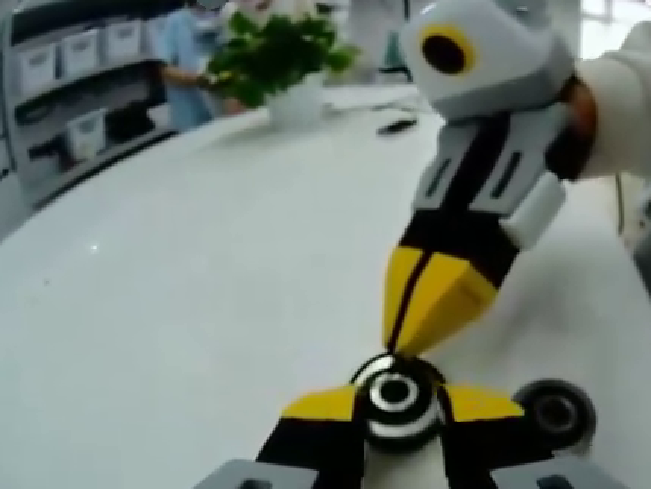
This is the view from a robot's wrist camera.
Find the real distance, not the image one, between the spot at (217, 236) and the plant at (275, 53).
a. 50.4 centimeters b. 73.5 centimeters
a. 50.4 centimeters
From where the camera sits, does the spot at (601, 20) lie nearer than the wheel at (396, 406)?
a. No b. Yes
a. No
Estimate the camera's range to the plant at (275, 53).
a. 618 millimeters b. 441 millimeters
a. 618 millimeters
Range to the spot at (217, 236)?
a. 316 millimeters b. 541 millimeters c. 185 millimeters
a. 316 millimeters
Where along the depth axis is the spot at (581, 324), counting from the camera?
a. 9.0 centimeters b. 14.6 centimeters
b. 14.6 centimeters
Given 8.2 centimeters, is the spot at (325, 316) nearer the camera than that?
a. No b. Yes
a. No
